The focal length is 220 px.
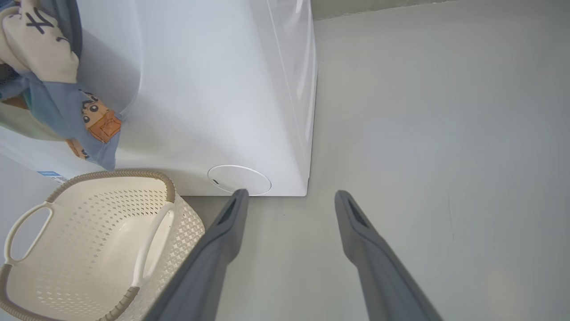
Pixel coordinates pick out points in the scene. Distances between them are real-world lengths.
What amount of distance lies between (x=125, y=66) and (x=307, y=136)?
27.2cm

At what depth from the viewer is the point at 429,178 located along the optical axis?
0.376 metres

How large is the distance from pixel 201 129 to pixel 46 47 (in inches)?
6.15

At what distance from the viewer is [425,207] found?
0.352 metres

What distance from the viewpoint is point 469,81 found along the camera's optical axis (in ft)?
1.544

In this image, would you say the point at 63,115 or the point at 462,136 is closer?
the point at 63,115

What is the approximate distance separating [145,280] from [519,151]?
2.009ft

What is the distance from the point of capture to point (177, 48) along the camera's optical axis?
0.179 m

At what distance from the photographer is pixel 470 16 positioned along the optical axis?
1.976 feet

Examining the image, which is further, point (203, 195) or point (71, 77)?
point (203, 195)

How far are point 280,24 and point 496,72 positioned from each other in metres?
0.552

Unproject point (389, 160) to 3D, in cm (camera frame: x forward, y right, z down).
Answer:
(41.4, 20.1, -0.2)

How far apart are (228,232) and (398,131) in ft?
1.498

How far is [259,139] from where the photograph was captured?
0.266 m

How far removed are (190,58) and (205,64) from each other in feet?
0.041

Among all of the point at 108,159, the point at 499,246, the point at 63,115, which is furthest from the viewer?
the point at 499,246

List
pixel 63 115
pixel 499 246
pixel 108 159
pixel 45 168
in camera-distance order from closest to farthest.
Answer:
pixel 63 115 → pixel 108 159 → pixel 499 246 → pixel 45 168

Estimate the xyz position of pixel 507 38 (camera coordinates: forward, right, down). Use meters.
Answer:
(0.520, 0.570, -0.317)

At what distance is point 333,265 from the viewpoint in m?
0.337

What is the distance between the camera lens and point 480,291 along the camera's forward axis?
27.6 centimetres

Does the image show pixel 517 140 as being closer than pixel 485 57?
Yes

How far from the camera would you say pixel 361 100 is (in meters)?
0.515

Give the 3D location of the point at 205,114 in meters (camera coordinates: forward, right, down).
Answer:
(0.240, -0.088, -0.052)
